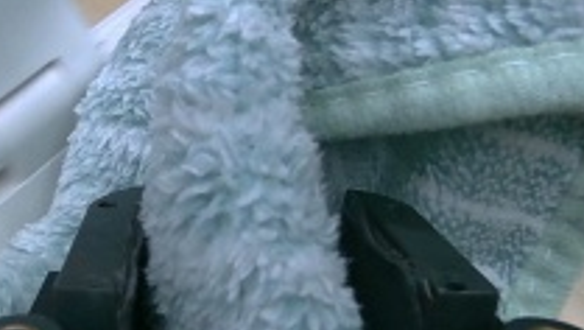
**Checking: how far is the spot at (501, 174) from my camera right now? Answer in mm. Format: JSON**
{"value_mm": 101}

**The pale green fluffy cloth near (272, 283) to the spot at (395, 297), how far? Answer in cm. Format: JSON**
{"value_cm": 1.8}

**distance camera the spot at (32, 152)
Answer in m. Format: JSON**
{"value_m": 0.112}

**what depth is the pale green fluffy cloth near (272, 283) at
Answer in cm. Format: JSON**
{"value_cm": 6.5}

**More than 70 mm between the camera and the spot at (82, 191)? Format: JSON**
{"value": true}

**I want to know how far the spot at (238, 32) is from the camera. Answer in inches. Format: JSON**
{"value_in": 3.0}

